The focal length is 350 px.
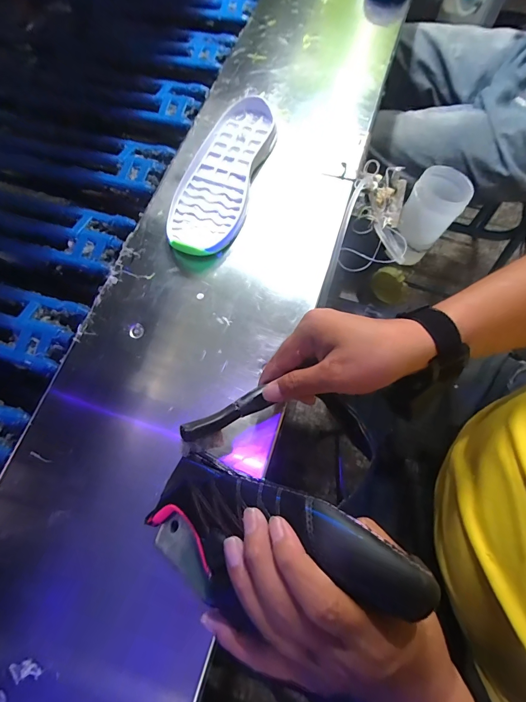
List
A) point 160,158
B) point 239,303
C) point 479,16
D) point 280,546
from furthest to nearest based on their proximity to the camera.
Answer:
1. point 479,16
2. point 160,158
3. point 239,303
4. point 280,546

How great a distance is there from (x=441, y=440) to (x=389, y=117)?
625 millimetres

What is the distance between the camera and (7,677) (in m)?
0.277

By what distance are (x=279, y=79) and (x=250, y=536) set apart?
0.589 meters

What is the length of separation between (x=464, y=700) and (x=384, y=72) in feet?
2.302

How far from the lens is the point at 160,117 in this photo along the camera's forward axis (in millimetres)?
546

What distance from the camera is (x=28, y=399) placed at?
398mm

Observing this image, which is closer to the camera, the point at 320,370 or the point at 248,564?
the point at 248,564

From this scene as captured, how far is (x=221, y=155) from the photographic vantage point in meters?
0.452

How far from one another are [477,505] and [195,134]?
21.16 inches

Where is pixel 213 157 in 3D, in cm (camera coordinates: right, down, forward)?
(-6.3, -24.9, 45.1)

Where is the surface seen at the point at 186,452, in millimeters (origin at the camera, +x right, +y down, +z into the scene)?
(-62, 81, 282)

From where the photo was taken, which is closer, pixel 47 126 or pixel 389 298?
pixel 47 126

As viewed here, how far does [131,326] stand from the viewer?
38.4 cm

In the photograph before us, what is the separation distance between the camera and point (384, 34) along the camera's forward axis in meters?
0.554

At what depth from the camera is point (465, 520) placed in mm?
302

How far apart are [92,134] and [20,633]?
629 millimetres

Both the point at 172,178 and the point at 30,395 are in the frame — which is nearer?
the point at 30,395

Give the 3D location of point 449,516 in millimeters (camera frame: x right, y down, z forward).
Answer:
(172, 152, 324)

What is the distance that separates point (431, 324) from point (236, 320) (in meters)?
0.191

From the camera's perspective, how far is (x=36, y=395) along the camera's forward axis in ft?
1.311

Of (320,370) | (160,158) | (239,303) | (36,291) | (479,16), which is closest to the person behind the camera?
(320,370)

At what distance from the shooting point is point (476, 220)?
0.786m
